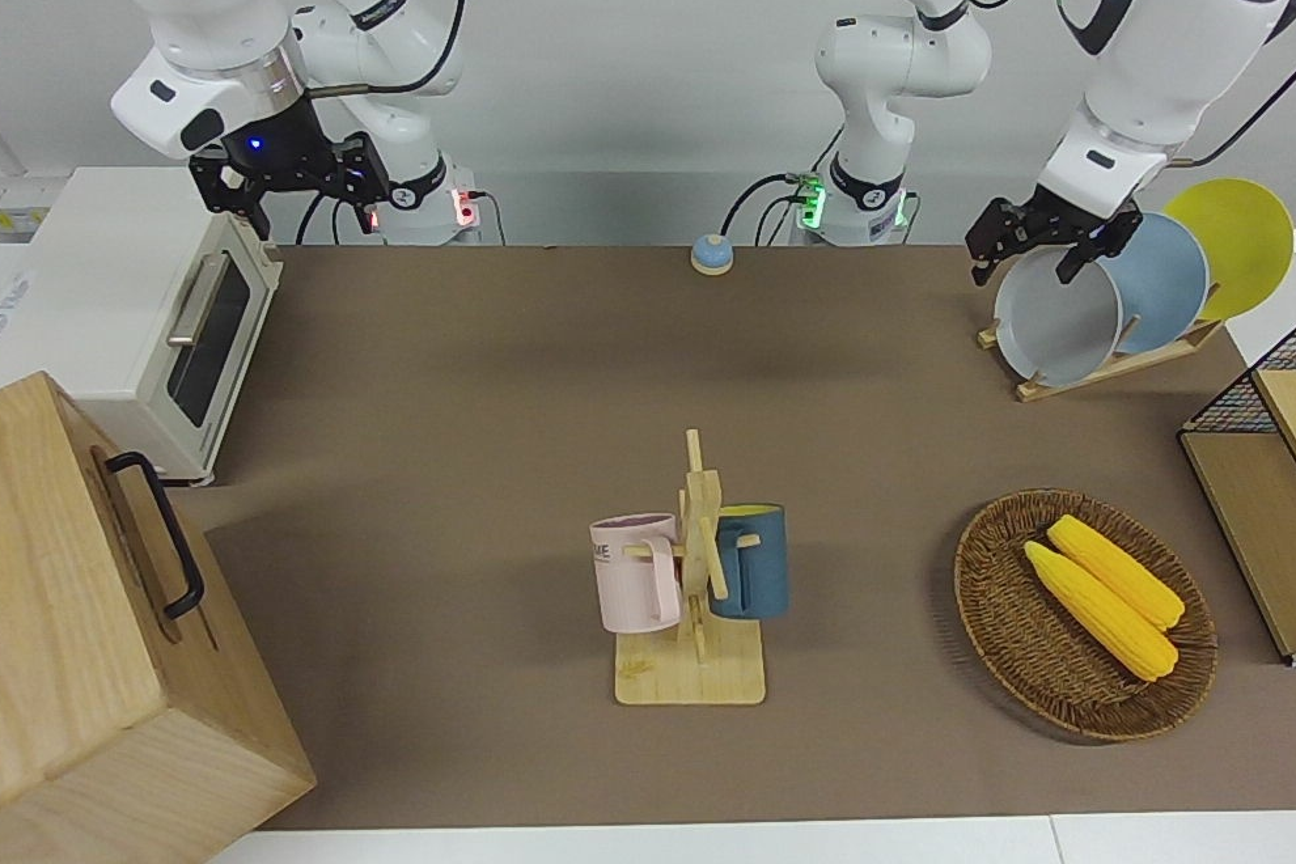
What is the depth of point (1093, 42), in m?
0.634
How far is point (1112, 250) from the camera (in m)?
0.788
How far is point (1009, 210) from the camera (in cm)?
74.2
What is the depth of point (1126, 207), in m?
0.753
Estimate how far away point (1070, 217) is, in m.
0.714
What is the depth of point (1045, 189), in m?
0.721
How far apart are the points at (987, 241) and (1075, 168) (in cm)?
12.9
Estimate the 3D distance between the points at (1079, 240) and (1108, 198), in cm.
14.3
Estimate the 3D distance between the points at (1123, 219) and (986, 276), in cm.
12.9
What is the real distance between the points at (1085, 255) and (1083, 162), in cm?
18.2
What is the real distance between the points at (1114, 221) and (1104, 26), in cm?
20.7
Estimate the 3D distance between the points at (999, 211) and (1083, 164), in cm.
10.7
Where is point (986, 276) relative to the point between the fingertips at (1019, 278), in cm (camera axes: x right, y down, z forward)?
-4.4, 0.2, -2.4
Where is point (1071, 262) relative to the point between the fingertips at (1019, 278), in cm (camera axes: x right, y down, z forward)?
4.5, -1.3, -1.9
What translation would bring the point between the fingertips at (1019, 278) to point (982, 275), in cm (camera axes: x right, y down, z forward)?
-4.7, 0.0, -2.0
